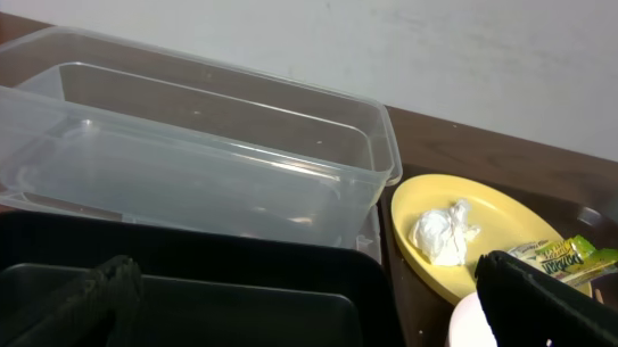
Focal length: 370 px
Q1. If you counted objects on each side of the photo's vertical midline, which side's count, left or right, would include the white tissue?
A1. right

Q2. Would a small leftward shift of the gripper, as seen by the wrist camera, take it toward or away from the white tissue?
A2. away from

